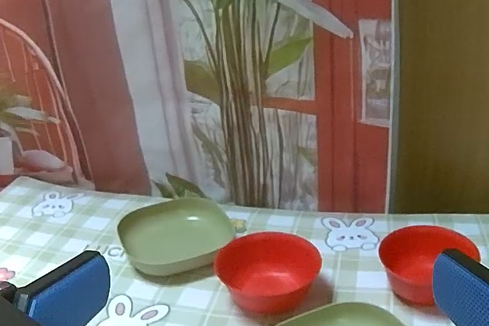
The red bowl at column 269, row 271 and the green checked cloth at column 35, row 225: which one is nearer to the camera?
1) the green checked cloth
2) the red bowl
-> 2)
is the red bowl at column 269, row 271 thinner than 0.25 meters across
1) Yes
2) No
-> 1)
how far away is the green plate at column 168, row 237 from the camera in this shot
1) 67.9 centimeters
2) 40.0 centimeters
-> 1)
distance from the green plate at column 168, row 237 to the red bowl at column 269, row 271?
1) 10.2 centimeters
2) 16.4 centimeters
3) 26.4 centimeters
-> 2)
